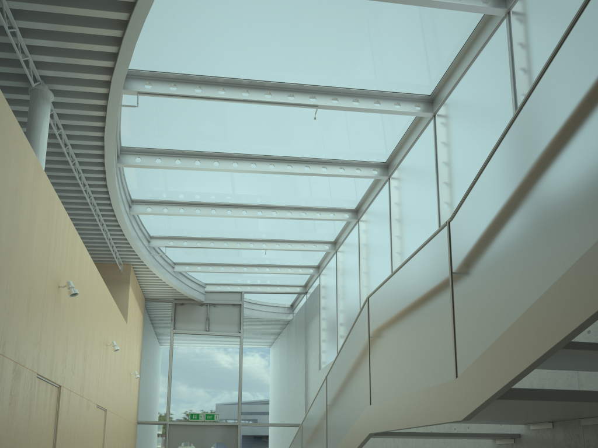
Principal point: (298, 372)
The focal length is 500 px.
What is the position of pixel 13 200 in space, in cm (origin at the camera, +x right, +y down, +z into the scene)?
(-250, -151, 435)

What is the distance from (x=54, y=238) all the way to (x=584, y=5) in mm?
5261

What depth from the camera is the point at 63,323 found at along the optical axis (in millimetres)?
6072

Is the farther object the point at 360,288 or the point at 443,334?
the point at 360,288

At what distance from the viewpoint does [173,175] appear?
853 centimetres

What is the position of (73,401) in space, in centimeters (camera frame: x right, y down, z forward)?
(-304, 39, 669)

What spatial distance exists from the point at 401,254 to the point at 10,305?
563 centimetres

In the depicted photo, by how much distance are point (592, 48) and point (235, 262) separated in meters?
11.4

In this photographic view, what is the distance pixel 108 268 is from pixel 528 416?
32.7 feet

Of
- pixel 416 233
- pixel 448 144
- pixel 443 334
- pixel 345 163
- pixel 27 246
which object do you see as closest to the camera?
pixel 443 334

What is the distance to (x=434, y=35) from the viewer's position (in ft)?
19.1

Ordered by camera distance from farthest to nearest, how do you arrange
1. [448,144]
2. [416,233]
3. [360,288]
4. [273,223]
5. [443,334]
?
[273,223] > [360,288] > [416,233] > [448,144] > [443,334]

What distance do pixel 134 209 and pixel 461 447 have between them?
24.0ft

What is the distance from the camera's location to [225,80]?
631cm

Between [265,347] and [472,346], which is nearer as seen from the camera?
[472,346]

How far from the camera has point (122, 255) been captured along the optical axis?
35.5 ft

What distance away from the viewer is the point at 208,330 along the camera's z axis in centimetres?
1442

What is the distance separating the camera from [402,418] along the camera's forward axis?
3.63 meters

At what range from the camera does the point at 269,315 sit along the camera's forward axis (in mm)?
14876

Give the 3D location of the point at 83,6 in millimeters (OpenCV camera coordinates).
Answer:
(-1998, -3398, 4606)

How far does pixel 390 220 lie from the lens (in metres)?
8.43

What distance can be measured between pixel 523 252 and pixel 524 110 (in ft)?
2.26

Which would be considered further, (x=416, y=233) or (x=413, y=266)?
(x=416, y=233)
